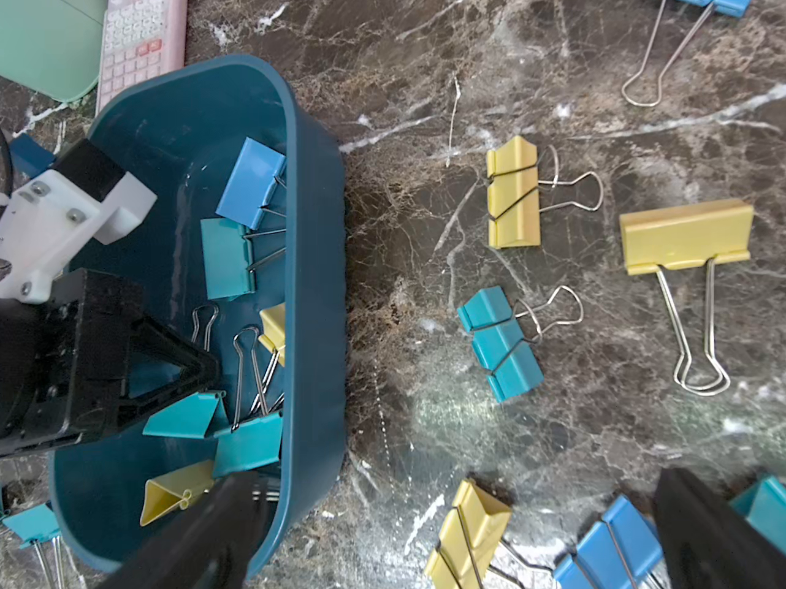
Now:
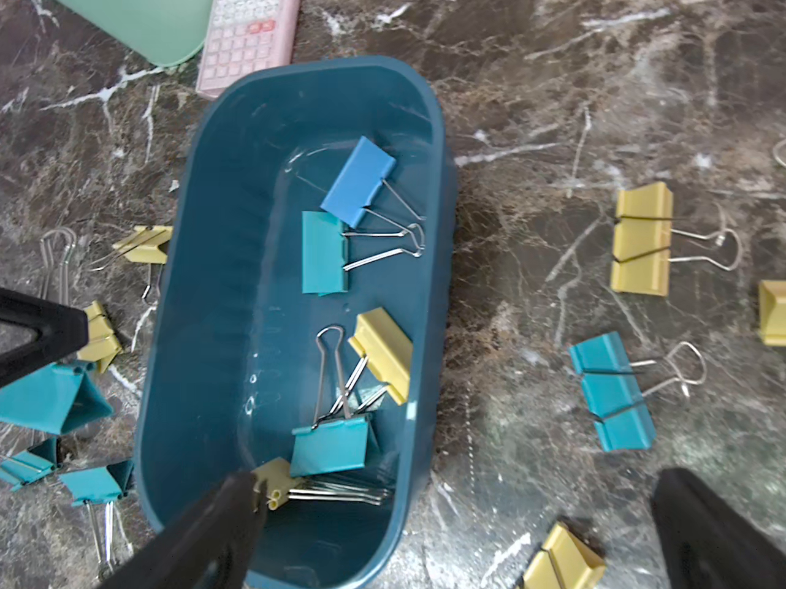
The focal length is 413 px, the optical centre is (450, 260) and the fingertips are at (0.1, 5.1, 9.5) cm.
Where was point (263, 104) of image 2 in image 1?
[144, 121]
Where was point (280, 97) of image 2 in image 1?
[157, 111]
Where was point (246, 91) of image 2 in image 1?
[121, 110]
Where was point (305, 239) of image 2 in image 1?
[206, 247]
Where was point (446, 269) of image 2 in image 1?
[336, 254]
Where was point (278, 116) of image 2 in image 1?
[163, 130]
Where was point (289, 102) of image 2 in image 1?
[168, 115]
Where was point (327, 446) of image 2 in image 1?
[245, 444]
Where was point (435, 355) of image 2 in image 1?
[335, 339]
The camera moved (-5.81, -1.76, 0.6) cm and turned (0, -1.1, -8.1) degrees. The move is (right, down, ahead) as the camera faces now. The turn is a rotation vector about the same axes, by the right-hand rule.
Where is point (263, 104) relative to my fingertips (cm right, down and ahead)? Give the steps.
Same point in image 1: (144, 121)
Lens distortion: small
With the camera's turn undone = (144, 121) rotated by (0, 1.1, 8.1) degrees = (178, 82)
Shift in x = 178 - 263 = -85 px
Pixels from centre = 178 - 450 = -272 px
Depth = (focal length * move right - pixels from centre * move ahead) / shift = (413 * (-5.81) - (-272) * 0.6) / (-85) = (-2399.53 - (-163.2)) / (-85) = -2236.33 / (-85) = 26.3 cm
Right of the camera ~ -11.9 cm
Down from the camera ~ -9.3 cm
Offset = (right, down, depth) - fingertips = (-11.9, -9.3, 26.3) - (0.1, 5.1, 9.5) = (-12.0, -14.4, 16.8) cm
Between the fingers? no
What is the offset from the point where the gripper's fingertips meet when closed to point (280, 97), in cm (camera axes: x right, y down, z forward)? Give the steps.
Same point in image 1: (157, 111)
Lens distortion: small
With the camera's turn undone = (157, 111) rotated by (0, 1.1, 8.1) degrees = (192, 74)
Shift in x = 192 - 280 = -88 px
Pixels from centre = 192 - 450 = -258 px
Depth = (focal length * move right - pixels from centre * move ahead) / shift = (413 * (-5.81) - (-258) * 0.6) / (-88) = (-2399.53 - (-154.8)) / (-88) = -2244.73 / (-88) = 25.5 cm
Right of the camera ~ -10.5 cm
Down from the camera ~ -9.4 cm
Offset = (right, down, depth) - fingertips = (-10.5, -9.4, 25.5) - (0.1, 5.1, 9.5) = (-10.6, -14.5, 16.0) cm
Between the fingers? no
